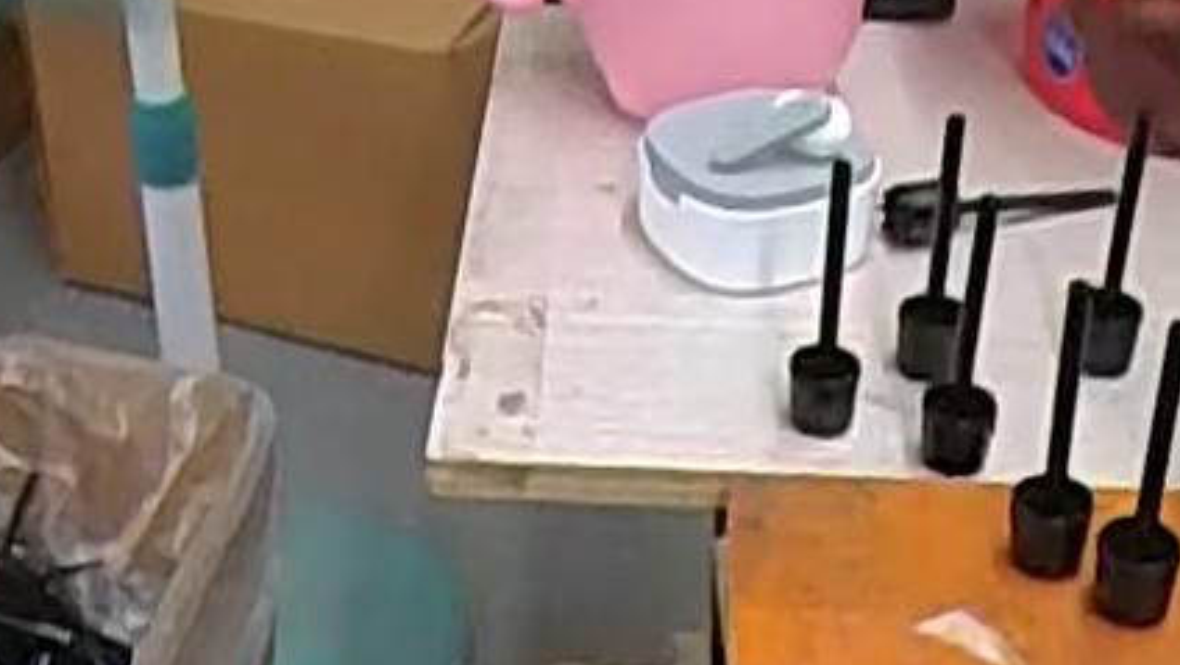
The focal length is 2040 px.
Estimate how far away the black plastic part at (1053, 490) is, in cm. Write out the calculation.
Endpoints: (1082, 280), (1038, 580)
Physical span ~ 5.7 cm
Apparent span = sqrt((1082 - 1038)**2 + (580 - 280)**2) = 303 px
Depth = focal length * physical span / apparent span = 2040 * 5.7 / 303 = 38.4 cm
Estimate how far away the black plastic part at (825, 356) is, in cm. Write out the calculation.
Endpoints: (834, 158), (834, 440)
Physical span ~ 6.0 cm
Apparent span = 440 - 158 = 282 px
Depth = focal length * physical span / apparent span = 2040 * 6.0 / 282 = 43.4 cm
